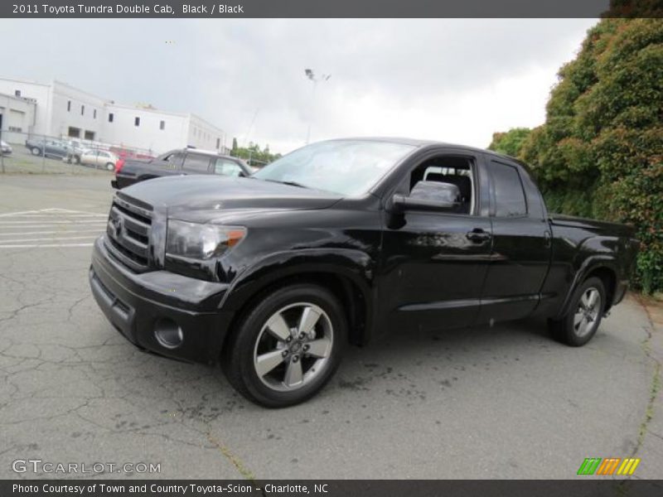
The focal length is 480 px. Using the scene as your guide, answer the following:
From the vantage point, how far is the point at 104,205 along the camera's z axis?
1209 centimetres

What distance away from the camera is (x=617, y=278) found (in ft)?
17.5

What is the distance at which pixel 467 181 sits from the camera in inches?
162

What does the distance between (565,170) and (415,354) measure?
25.2ft

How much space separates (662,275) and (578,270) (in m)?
4.71

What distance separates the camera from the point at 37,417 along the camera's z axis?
266 cm

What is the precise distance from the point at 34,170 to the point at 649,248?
20.7 meters

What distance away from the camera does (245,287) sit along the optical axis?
2.69 meters

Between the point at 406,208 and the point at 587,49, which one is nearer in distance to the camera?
the point at 406,208

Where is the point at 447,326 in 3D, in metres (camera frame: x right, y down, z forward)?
(0.91, 0.61, 3.78)

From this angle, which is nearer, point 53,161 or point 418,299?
point 418,299

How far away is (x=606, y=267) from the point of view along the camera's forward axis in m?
5.18

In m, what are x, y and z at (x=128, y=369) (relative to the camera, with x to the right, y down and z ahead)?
(-1.38, 0.83, 3.28)

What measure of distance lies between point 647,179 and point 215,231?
7871mm

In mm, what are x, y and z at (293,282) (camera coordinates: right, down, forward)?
(-230, 210, 2941)

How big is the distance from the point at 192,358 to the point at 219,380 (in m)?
0.68

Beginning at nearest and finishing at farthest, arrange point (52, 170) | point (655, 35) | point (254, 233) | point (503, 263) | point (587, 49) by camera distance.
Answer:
point (254, 233) < point (503, 263) < point (655, 35) < point (587, 49) < point (52, 170)

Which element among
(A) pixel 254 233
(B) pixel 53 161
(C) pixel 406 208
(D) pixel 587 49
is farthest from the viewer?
(B) pixel 53 161

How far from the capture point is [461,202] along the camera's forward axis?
12.7 ft

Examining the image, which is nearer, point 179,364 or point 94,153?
point 179,364

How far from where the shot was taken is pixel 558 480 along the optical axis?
272cm

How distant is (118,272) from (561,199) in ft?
33.9

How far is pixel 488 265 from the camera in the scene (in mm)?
3895
